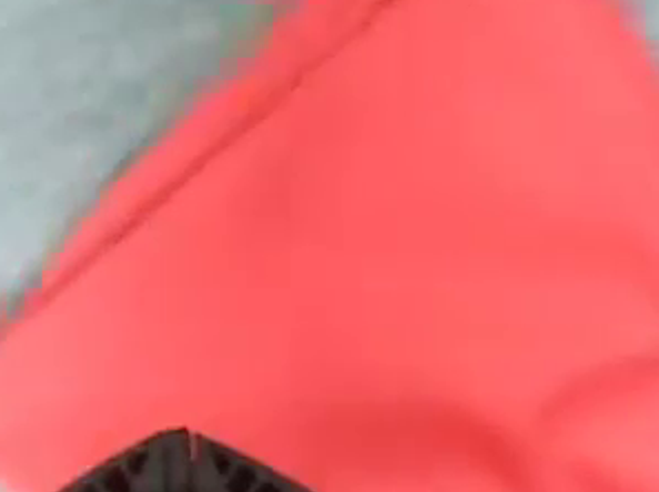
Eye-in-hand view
point <285, 60> depth (from camera)	24 cm.
point <544, 377> depth (from camera)	24 cm.
point <14, 442> depth (from camera)	24 cm.
point <300, 349> depth (from camera)	24 cm.
point <29, 7> depth (from camera)	24 cm.
